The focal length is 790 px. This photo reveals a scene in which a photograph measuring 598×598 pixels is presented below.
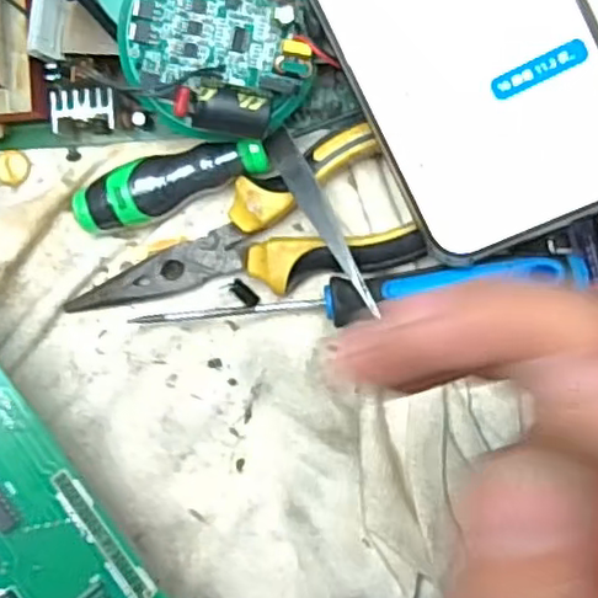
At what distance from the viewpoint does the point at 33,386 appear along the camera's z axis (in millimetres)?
312

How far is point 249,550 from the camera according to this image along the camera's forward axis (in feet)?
1.019

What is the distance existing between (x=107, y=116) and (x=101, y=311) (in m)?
0.078

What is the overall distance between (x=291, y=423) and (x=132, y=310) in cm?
7.7

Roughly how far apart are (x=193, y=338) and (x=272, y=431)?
0.152 feet

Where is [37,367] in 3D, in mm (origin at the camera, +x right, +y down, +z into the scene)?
(-104, 27, 314)

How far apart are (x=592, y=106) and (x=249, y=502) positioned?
192 mm

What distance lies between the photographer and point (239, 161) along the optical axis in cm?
29.6

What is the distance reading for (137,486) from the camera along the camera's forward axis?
0.309 metres

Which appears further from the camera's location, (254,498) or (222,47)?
(254,498)

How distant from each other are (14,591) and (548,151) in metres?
0.236

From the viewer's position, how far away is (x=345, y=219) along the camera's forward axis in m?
0.317

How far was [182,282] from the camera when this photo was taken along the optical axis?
0.309 m

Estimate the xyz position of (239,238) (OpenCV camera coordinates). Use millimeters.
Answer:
(-23, -24, 304)

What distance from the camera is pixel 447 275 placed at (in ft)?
0.947

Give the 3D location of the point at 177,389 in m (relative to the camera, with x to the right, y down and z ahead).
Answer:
(-0.047, 0.035, 0.311)

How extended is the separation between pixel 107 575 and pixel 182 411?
0.215 feet

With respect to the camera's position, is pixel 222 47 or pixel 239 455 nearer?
pixel 222 47

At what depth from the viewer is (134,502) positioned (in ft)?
1.014

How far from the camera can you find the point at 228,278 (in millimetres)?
308

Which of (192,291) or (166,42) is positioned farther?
(192,291)
